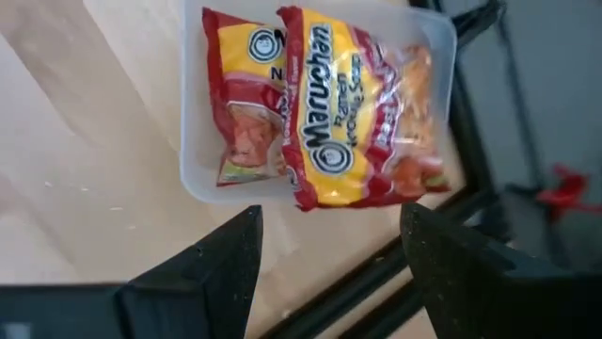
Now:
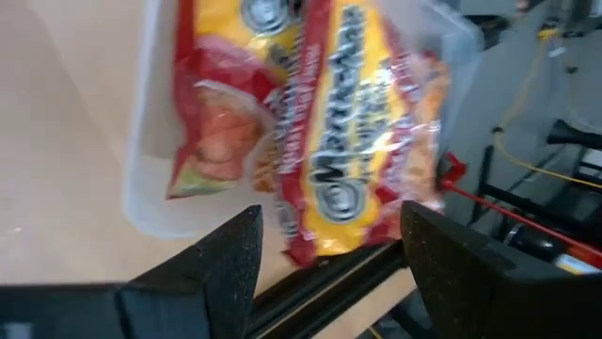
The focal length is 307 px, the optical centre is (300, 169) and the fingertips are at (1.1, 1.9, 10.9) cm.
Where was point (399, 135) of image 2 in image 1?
[380, 107]
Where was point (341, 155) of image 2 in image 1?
[323, 124]
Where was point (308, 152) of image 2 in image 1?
[298, 127]
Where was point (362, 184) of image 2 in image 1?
[351, 146]
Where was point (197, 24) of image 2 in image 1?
[223, 67]
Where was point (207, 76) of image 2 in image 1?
[232, 98]
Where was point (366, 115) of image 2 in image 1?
[345, 95]
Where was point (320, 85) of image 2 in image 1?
[301, 80]
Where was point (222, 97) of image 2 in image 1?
[244, 109]
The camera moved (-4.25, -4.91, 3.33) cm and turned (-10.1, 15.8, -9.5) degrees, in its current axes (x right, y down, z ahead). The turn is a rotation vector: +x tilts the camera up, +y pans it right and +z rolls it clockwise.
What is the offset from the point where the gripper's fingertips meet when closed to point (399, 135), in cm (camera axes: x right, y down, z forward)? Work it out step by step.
Same point in image 1: (380, 107)
Lens distortion: small
Corrected for the turn = (380, 107) rotated by (10.1, -15.8, 9.5) degrees = (309, 59)
Disparity in x = 309 − 399 = -90 px
Pixels from centre = 309 − 300 = 9 px
Depth = (focal length × move right − pixels from centre × move ahead) ÷ disparity = (307 × (-4.25) − 9 × 3.33) ÷ (-90) = (-1304.75 − 29.97) ÷ (-90) = -1334.72 ÷ (-90) = 14.8 cm
Right of the camera = (x − centre x) × depth ÷ focal length = (399 − 300) × 14.8 ÷ 307 = 4.8 cm
Down from the camera = (y − centre y) × depth ÷ focal length = (135 − 169) × 14.8 ÷ 307 = -1.6 cm
Offset = (right, down, depth) − fingertips = (4.8, -1.6, 14.8) − (1.1, 1.9, 10.9) = (3.7, -3.5, 3.9) cm
If I closed now, would that point be between the fingertips? no
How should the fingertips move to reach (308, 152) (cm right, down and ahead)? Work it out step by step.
Same point in image 1: (298, 127)
Lens distortion: small
Corrected for the turn = (298, 127) rotated by (10.1, -15.8, 9.5) degrees = (222, 60)
Disparity in y = 60 − 152 = -92 px
Pixels from centre = 60 − 169 = -109 px
Depth = (focal length × move down − pixels from centre × move ahead) ÷ disparity = (307 × (-4.91) − (-109) × 3.33) ÷ (-92) = (-1507.37 − (-362.97)) ÷ (-92) = -1144.4 ÷ (-92) = 12.4 cm
Right of the camera = (x − centre x) × depth ÷ focal length = (308 − 300) × 12.4 ÷ 307 = 0.3 cm
Down from the camera = (y − centre y) × depth ÷ focal length = (152 − 169) × 12.4 ÷ 307 = -0.7 cm
Offset = (right, down, depth) − fingertips = (0.3, -0.7, 12.4) − (1.1, 1.9, 10.9) = (-0.8, -2.6, 1.5) cm
If I closed now, would that point be between the fingertips? no
